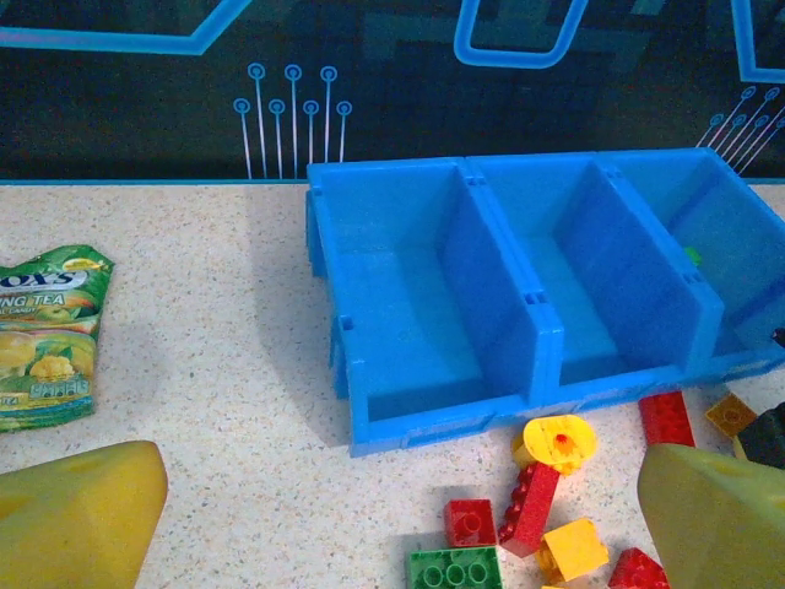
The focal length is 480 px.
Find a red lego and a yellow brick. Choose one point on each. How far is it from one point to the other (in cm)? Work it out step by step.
Red lego: at (521, 530), depth ≈ 34.1 cm
Yellow brick: at (570, 552), depth ≈ 33.6 cm
Gap in the image plane ≈ 3.7 cm
Depth gap = 34.1 − 33.6 = 0.5 cm
Total distance = √(gap in the image plane² + depth gap²) = √(3.7² + 0.5²) = 3.7 cm
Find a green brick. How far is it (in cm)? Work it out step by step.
Location: (461, 567)
Edge pixels: (409, 568), (498, 568)
Apparent size = 498 − 409 = 89 px
Physical size ≈ 6.4 cm
Distance = focal length × physical size / apparent size = 480 × 6.4 / 89 = 34.5 cm
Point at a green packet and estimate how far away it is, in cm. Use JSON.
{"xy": [53, 293], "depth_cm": 40.8}
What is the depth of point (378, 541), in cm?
35.2
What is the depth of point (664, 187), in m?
0.543
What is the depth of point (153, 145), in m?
0.531
